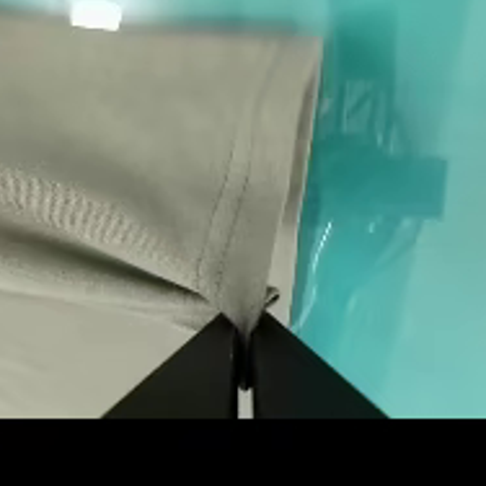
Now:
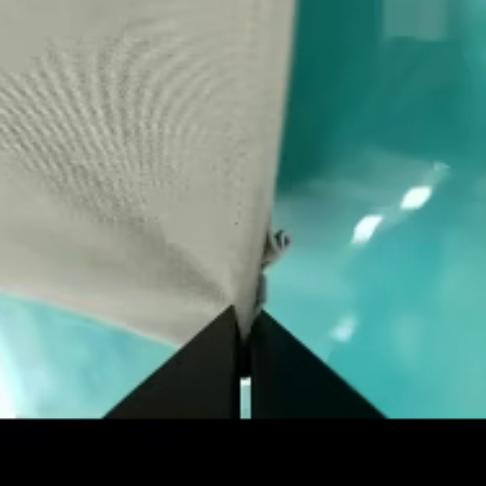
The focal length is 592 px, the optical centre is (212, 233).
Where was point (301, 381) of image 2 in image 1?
on the gripper
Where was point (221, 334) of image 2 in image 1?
on the gripper
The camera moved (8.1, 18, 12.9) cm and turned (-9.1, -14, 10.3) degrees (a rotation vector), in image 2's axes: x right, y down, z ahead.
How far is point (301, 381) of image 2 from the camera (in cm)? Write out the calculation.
Match in image 1: it moves with the camera, so can't triangulate
Depth ~ 11.9 cm
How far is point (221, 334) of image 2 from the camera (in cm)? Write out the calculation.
Match in image 1: it moves with the camera, so can't triangulate
Depth ~ 14.3 cm
